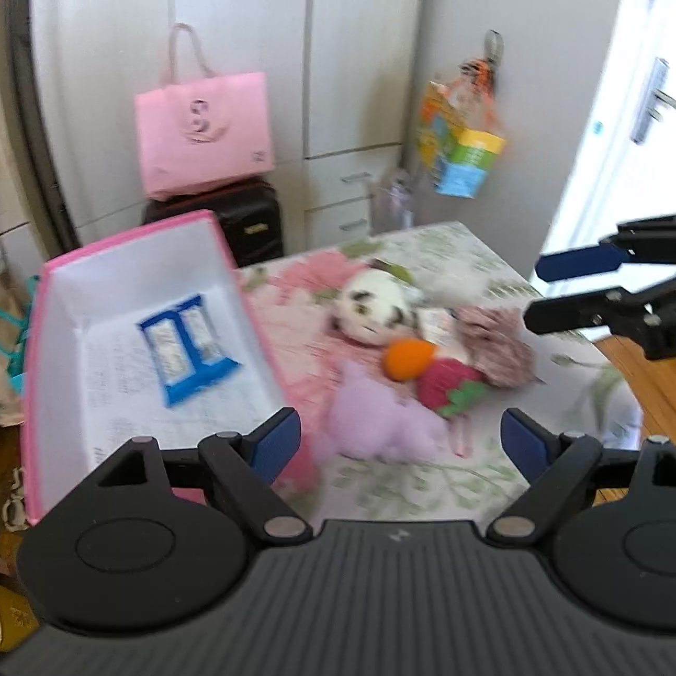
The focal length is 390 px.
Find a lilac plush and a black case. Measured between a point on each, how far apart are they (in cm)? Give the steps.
Lilac plush: at (367, 424), depth ≈ 31.4 cm
Black case: at (248, 213), depth ≈ 84.5 cm
Difference in the image plane ≈ 46.6 cm
Depth difference = 84.5 − 31.4 = 53.1 cm
Straight-line distance = √(difference in the image plane² + depth difference²) = √(46.6² + 53.1²) = 70.6 cm
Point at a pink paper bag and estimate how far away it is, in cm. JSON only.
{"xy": [202, 133], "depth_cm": 73.8}
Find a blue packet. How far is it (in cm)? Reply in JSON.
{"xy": [190, 360], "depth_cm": 34.0}
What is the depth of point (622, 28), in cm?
47.9
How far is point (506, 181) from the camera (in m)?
0.884
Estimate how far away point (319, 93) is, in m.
0.948
